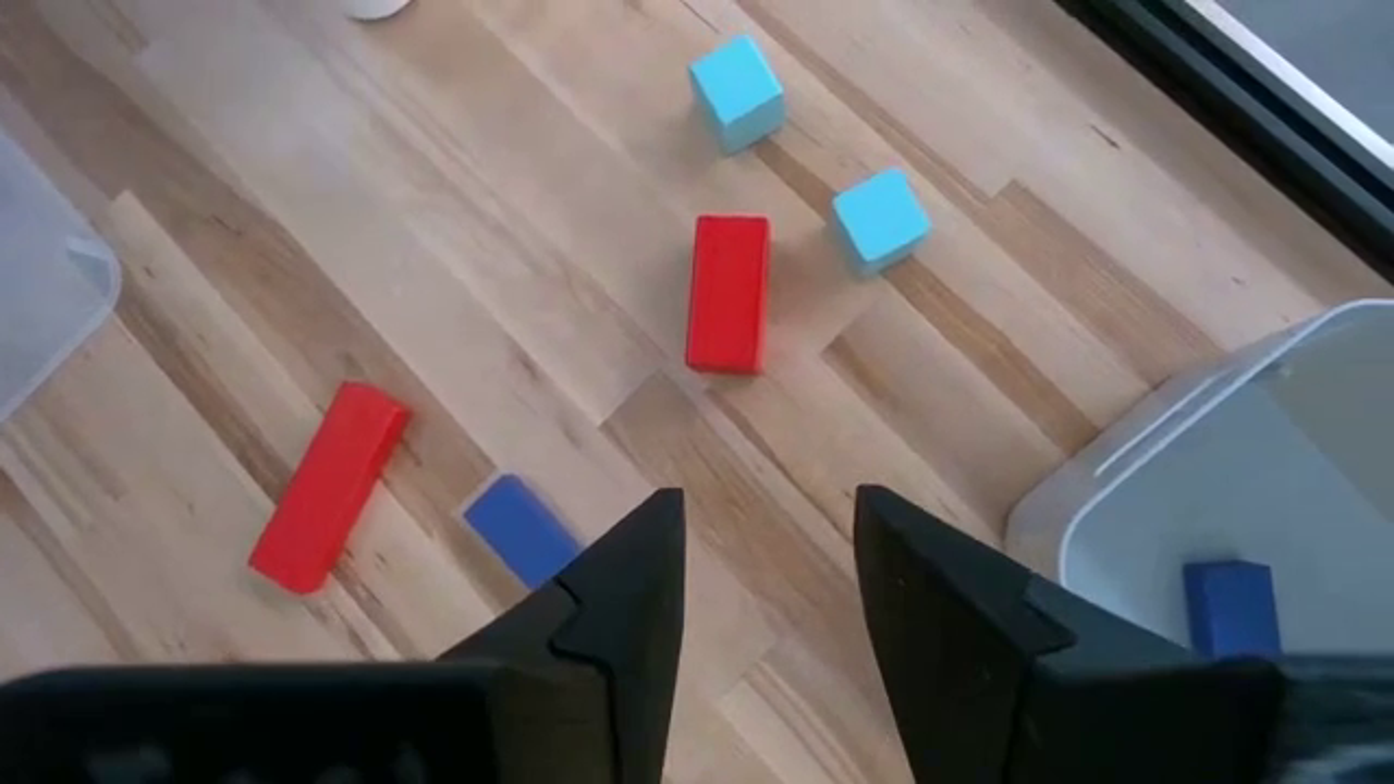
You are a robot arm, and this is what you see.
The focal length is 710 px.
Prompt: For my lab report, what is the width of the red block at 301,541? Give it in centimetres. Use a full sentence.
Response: The real width of the red block at 301,541 is roughly 3.2cm.

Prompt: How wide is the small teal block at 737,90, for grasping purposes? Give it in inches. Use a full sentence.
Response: The span of the small teal block at 737,90 from edge to edge is 1.2in.

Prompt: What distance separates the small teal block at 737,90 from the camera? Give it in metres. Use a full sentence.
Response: The distance between the lens and the small teal block at 737,90 is 0.288m.

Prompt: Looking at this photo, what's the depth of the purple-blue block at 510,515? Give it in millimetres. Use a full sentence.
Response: The distance from the camera to the purple-blue block at 510,515 is 298mm.

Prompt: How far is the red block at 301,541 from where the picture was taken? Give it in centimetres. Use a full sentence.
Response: The red block at 301,541 appears at a camera distance of 30.1cm.

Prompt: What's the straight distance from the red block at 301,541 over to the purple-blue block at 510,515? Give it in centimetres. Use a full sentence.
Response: Between the red block at 301,541 and the purple-blue block at 510,515, the distance is 9.3cm.

